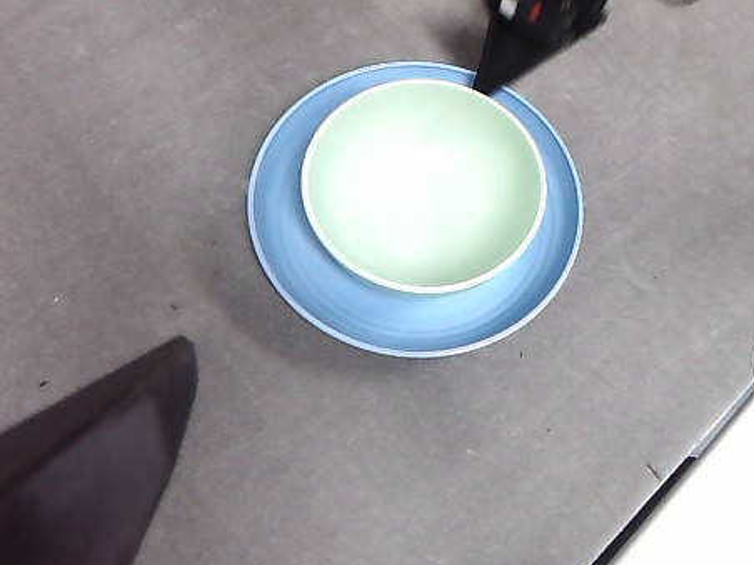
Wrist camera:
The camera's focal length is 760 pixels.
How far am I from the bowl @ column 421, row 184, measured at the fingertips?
Approximately 355 mm
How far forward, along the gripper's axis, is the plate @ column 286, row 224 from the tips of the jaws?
Approximately 306 mm
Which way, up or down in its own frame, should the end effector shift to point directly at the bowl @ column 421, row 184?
Down
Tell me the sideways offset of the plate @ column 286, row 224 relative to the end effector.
116 mm to the left
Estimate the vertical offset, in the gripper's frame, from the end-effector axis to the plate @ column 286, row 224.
115 mm down
